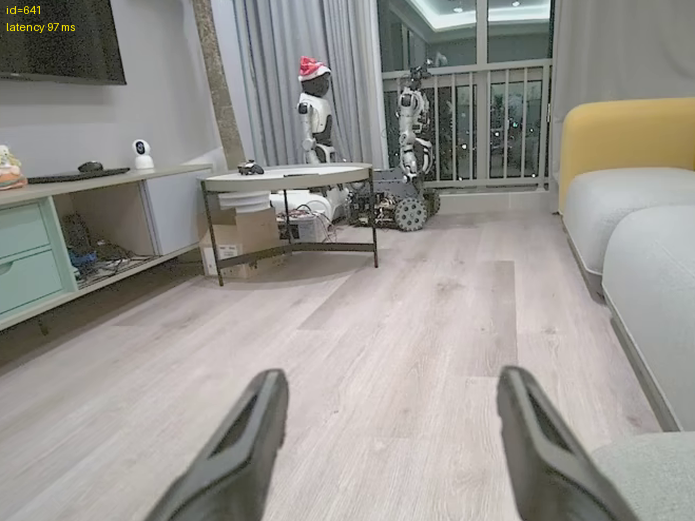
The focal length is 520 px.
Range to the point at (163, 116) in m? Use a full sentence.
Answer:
Measured from the camera, the point at (163, 116) is 2.96 metres away.
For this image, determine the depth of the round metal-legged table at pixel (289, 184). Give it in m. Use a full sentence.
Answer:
The camera sees the round metal-legged table at pixel (289, 184) at a depth of 2.37 metres.
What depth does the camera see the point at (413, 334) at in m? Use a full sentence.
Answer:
The point at (413, 334) has a depth from the camera of 1.68 metres.
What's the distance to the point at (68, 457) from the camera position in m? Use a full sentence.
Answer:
The point at (68, 457) has a depth from the camera of 1.18 metres.
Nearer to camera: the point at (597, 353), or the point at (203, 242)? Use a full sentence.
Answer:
Between the point at (203, 242) and the point at (597, 353), the nearer to the camera turns out to be the point at (597, 353).
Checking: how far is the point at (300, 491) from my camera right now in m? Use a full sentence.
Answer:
The depth of the point at (300, 491) is 0.97 metres.
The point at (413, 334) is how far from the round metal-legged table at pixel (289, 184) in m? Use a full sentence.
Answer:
The round metal-legged table at pixel (289, 184) and the point at (413, 334) are 1.01 metres apart.
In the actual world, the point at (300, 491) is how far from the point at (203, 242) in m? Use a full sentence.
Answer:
The point at (300, 491) and the point at (203, 242) sit about 1.79 metres from each other.
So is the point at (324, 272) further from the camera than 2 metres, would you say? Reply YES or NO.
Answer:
YES
